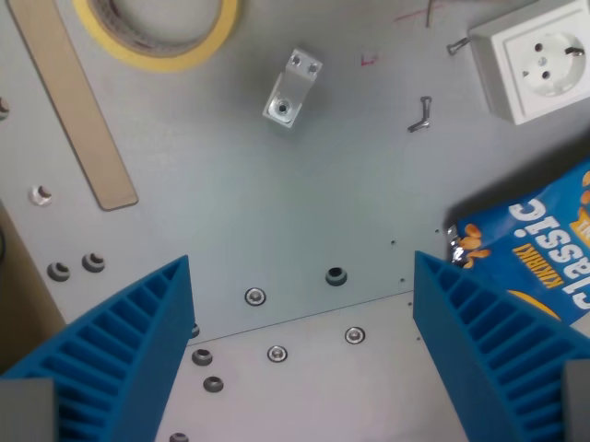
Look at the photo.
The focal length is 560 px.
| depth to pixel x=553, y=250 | 16.3 in. |
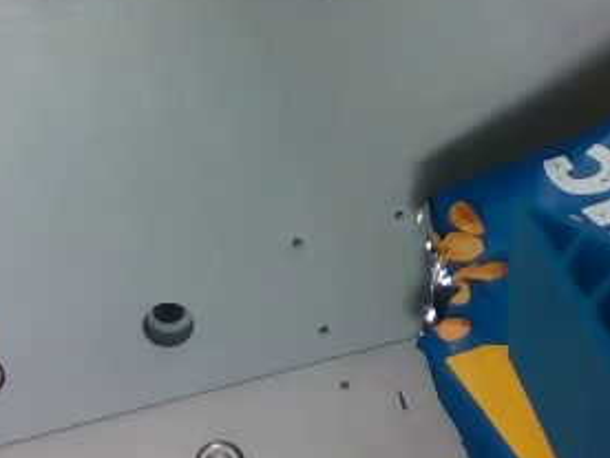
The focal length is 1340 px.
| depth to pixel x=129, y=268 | 18.4 in. |
